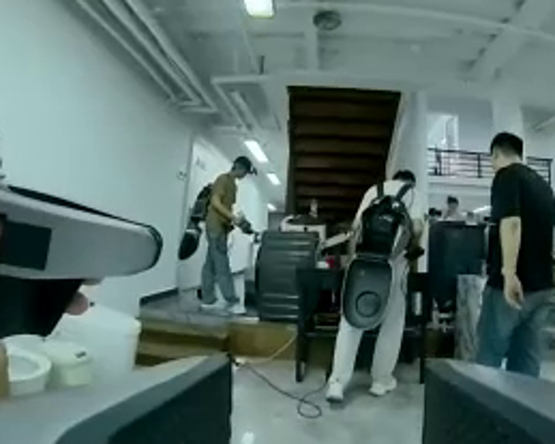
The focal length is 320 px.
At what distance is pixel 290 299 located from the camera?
2738mm

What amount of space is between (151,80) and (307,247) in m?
2.230

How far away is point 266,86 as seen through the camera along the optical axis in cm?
316.3

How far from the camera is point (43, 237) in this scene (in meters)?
0.128

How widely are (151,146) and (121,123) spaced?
516mm

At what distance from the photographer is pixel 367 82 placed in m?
2.853

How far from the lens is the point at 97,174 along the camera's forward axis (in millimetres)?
2482

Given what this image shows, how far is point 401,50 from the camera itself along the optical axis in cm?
258.6

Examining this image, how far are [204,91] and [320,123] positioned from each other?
4.407ft

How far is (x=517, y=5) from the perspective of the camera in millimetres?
1693

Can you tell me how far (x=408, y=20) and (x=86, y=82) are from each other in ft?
8.300

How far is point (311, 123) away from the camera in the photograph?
368.0cm

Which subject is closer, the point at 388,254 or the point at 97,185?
the point at 388,254

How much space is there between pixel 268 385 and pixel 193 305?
1.458 metres

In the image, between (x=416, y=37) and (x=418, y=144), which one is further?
(x=418, y=144)

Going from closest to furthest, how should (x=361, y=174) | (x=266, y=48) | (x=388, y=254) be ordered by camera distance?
1. (x=388, y=254)
2. (x=266, y=48)
3. (x=361, y=174)

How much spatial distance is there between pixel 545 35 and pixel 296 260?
268.5 centimetres

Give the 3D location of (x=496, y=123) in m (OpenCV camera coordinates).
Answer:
(2.132, -0.980, 2.660)

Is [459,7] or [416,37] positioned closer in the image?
[459,7]

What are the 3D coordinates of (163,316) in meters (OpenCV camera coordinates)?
(-1.028, 0.840, 2.862)

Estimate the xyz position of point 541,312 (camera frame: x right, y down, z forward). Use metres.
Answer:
(1.302, 0.476, 1.277)

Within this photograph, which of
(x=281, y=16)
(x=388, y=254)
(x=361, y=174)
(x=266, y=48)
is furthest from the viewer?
(x=361, y=174)

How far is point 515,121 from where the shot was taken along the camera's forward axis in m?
2.530
